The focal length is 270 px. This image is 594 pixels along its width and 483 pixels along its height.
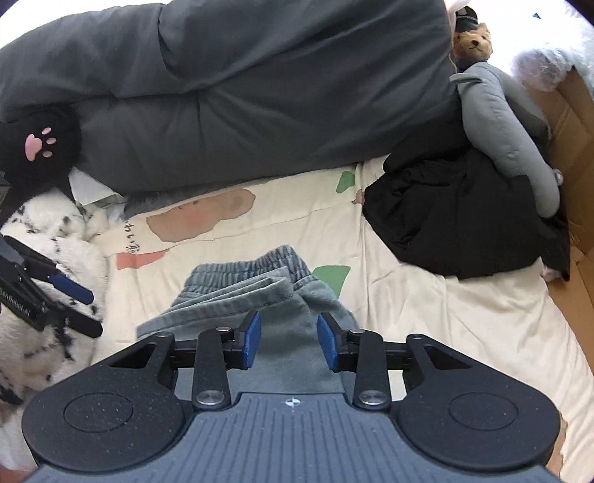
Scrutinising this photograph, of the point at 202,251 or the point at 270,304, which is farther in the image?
the point at 202,251

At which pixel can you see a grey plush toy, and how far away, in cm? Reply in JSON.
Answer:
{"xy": [512, 126], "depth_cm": 28.2}

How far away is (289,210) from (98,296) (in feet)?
1.087

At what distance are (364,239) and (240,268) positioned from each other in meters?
0.184

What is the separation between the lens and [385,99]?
1.282 ft

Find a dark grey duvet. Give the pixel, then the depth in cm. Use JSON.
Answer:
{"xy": [241, 82], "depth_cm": 38.6}

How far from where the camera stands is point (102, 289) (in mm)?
351

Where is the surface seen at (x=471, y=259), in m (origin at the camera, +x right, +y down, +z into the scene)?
(0.227, 0.008, 0.308)

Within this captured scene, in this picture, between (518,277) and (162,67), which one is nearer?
(518,277)

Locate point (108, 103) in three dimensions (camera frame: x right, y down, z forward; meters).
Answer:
(-0.366, -0.291, 0.387)

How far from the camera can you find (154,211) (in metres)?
0.473

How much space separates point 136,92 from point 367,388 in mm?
549

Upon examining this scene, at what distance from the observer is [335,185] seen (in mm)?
468

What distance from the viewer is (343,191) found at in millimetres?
460

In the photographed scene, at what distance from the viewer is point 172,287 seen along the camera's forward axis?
35.9 cm

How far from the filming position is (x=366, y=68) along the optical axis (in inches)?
14.27

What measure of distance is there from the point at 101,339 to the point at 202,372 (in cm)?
36.0

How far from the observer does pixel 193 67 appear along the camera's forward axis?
1.190 feet

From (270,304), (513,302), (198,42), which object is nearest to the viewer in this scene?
(270,304)
